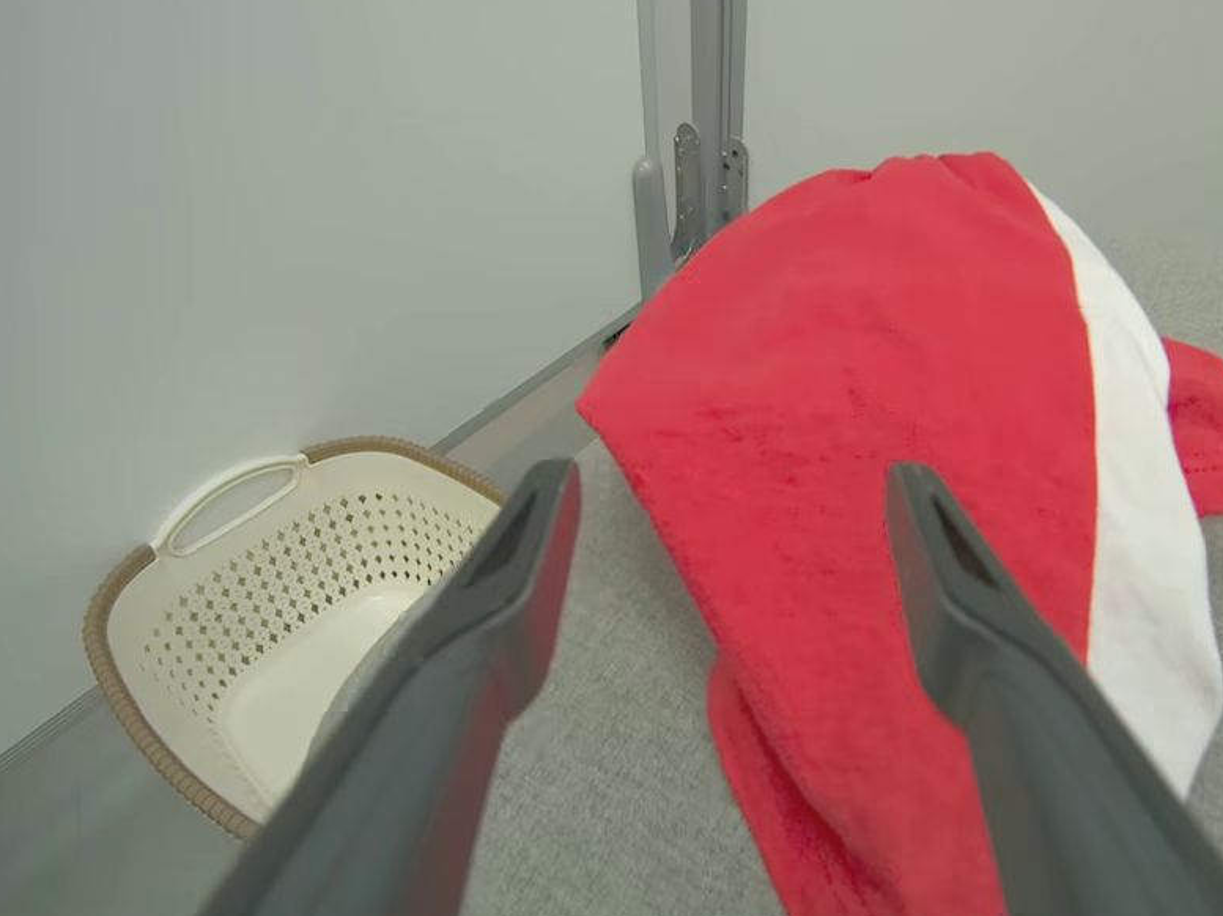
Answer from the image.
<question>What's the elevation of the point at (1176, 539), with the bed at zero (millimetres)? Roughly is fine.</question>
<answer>about 51mm</answer>
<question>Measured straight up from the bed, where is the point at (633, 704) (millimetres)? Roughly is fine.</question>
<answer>about 0mm</answer>
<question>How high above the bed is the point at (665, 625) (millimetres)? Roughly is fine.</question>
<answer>about 0mm</answer>
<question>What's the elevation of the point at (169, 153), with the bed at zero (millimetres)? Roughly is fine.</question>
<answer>about 51mm</answer>
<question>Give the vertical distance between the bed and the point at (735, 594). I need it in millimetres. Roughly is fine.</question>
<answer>about 41mm</answer>
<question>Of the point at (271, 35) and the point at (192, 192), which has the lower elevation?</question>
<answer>the point at (192, 192)</answer>
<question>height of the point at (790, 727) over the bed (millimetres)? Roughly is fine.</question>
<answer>about 28mm</answer>
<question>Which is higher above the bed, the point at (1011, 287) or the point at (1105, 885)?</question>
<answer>the point at (1105, 885)</answer>
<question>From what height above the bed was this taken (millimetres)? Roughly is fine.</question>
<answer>about 191mm</answer>
